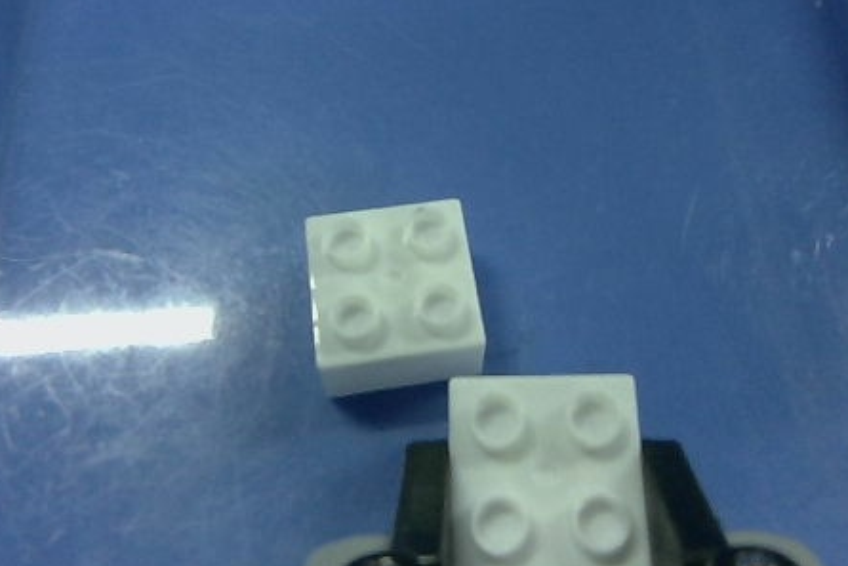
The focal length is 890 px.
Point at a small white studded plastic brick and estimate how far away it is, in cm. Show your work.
Position in the image: (544, 448)
Edges: (451, 480), (642, 474)
Apparent size = sqrt((642 - 451)^2 + (480 - 474)^2) = 191 px
Actual size ≈ 3.2 cm
Depth = focal length * actual size / apparent size = 890 * 3.2 / 191 = 14.9 cm
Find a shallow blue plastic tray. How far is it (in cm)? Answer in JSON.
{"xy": [723, 61], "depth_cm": 23.2}
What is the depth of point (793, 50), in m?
0.24
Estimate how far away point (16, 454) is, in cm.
17.1
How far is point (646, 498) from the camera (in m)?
0.14
